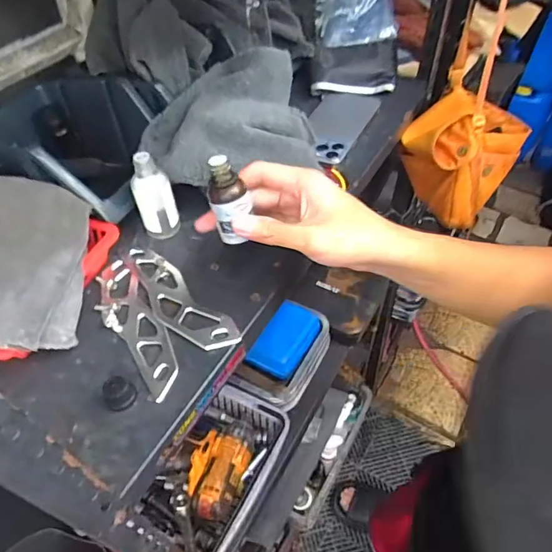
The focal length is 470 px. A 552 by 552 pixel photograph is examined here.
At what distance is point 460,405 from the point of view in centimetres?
156.1

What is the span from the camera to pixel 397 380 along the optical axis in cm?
162.3

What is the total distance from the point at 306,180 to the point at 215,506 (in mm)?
447

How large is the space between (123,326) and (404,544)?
500 mm

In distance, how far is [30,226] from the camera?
1.438 ft

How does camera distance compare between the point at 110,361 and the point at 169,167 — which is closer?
the point at 110,361

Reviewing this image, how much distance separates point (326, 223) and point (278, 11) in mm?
426

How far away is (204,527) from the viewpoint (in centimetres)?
65.4

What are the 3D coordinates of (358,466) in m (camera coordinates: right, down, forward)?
(0.255, 0.587, 1.450)

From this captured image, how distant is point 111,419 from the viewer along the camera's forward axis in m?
0.37

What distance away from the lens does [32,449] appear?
231 millimetres

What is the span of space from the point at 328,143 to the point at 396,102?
0.515 feet

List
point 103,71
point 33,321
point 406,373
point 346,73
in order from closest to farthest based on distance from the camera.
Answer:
point 33,321 → point 103,71 → point 346,73 → point 406,373

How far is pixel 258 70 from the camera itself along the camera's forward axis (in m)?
0.49

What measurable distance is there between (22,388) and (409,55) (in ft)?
2.30

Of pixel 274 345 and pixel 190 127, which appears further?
pixel 274 345

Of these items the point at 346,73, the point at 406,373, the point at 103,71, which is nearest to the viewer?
the point at 103,71

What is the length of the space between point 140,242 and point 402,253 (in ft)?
0.88

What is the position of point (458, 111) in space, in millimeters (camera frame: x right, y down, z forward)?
(252, -227, 648)

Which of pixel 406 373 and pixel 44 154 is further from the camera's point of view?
pixel 406 373

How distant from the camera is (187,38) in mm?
555

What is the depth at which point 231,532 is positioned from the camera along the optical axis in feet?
1.92

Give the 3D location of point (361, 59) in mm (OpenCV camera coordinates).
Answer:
(120, -304, 659)
